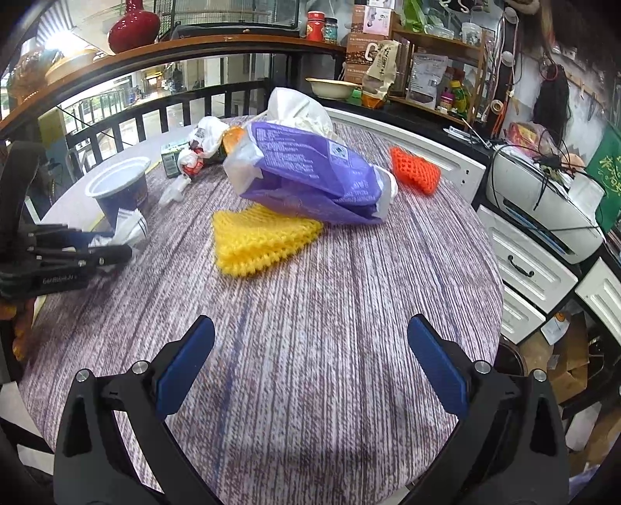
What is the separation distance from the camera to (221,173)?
0.319 m

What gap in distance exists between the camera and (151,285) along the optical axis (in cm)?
16.9

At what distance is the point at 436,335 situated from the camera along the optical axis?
0.088m

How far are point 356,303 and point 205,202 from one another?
207 millimetres

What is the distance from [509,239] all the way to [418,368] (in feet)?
2.059

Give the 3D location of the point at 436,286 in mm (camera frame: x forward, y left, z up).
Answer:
(193, -111, -32)

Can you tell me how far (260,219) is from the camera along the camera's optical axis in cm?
21.9

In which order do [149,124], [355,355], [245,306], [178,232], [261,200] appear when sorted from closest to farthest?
[355,355] < [245,306] < [261,200] < [178,232] < [149,124]

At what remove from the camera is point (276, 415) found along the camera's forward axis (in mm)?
114

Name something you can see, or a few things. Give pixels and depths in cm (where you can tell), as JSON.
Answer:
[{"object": "orange foam net", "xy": [413, 169]}, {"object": "yellow foam net", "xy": [260, 237]}, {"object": "printer", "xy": [543, 202]}, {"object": "wrapper", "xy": [132, 227], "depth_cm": 17.9}, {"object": "purple plastic bag", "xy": [311, 171], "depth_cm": 18.4}]

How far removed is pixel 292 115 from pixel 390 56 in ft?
1.766

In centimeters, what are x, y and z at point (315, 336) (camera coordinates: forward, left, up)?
(15.5, -0.3, -5.7)

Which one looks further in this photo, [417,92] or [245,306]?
[417,92]

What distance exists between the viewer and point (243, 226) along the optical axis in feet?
0.636

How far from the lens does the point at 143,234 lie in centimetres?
19.0

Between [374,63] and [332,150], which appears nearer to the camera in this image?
[332,150]

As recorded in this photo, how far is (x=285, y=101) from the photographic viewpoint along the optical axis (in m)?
0.272

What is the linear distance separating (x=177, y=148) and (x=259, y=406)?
0.335m
